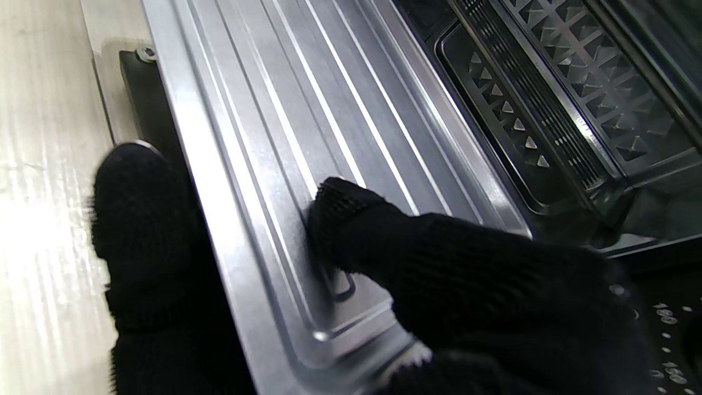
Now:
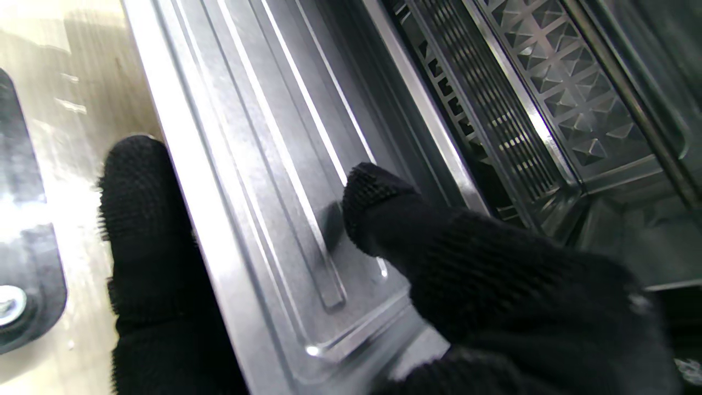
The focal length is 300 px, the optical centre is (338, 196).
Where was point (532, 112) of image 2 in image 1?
[574, 114]
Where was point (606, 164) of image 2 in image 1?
[649, 159]
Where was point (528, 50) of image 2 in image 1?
[568, 60]
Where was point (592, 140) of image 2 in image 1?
[634, 137]
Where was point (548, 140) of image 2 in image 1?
[592, 139]
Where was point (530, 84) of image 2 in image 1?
[571, 90]
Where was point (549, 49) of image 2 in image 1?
[588, 58]
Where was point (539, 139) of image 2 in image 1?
[583, 138]
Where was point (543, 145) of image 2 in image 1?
[587, 144]
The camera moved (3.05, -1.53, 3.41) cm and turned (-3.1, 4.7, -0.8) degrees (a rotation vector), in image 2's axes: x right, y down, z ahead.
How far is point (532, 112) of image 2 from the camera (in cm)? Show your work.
Same point in image 1: (574, 114)
Lens distortion: small
With the camera's turn undone = (574, 114) rotated by (3.1, -4.7, 0.8) degrees = (541, 105)
Parallax in x = 541 - 532 = 9 px, too small to triangulate
Depth by eye ≈ 22.8 cm
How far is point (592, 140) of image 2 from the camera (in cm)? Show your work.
Same point in image 1: (634, 137)
Lens distortion: small
With the camera's turn undone = (634, 137) rotated by (3.1, -4.7, 0.8) degrees = (593, 129)
Parallax in y = 129 - 140 = -11 px
Pixels from centre = 129 - 196 = -67 px
Depth = (focal length * move down - pixels from centre * move ahead) / parallax = (300 * (-1.53) - (-67) * 3.41) / (-11) = (-459 - (-228.47)) / (-11) = -230.53 / (-11) = 21.0 cm
